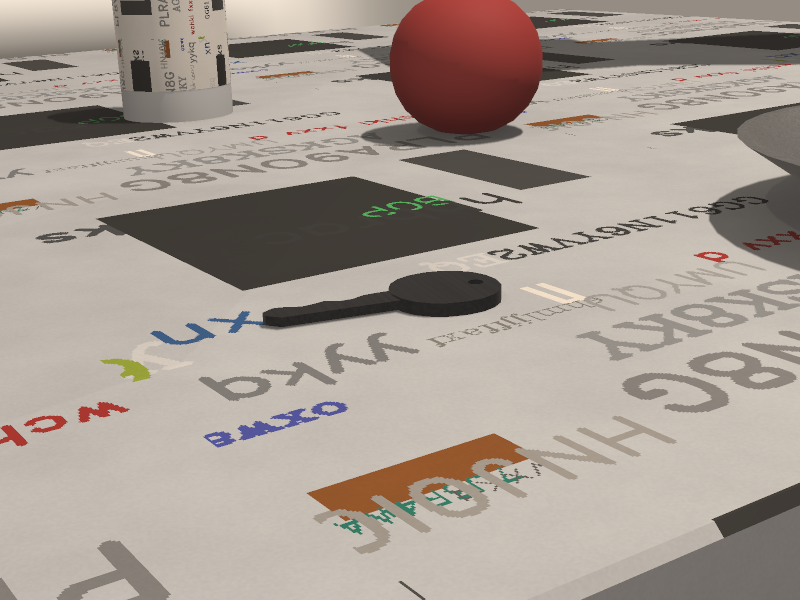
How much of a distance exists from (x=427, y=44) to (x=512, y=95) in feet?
0.134

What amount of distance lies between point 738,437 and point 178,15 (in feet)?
1.402

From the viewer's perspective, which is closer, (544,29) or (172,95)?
(172,95)

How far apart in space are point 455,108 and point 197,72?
0.498 feet

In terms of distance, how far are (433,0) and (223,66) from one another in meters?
0.138

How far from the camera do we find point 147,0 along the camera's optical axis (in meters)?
0.571

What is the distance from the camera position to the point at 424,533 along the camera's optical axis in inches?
7.24

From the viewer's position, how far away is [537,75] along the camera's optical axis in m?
0.509

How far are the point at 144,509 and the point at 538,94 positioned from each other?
1.569 ft

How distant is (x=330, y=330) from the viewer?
10.94 inches

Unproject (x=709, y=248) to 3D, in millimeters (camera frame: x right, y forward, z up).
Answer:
(85, 334, 14)

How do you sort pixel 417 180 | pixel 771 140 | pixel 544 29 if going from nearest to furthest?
pixel 771 140 < pixel 417 180 < pixel 544 29

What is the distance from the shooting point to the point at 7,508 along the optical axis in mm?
197

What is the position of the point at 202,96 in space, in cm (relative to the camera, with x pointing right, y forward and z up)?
(-9.6, 59.0, 9.9)

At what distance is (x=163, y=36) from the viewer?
0.576 meters

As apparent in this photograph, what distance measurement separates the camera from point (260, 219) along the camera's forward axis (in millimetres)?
386

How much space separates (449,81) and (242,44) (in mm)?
514

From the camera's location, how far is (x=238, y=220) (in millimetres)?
386

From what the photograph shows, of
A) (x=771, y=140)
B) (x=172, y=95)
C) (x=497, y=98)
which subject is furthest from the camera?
(x=172, y=95)

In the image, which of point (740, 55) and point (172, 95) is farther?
point (740, 55)

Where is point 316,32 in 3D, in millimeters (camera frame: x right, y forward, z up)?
(-73, 1056, 233)

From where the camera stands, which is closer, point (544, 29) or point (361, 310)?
point (361, 310)

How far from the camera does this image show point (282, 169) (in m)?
0.464
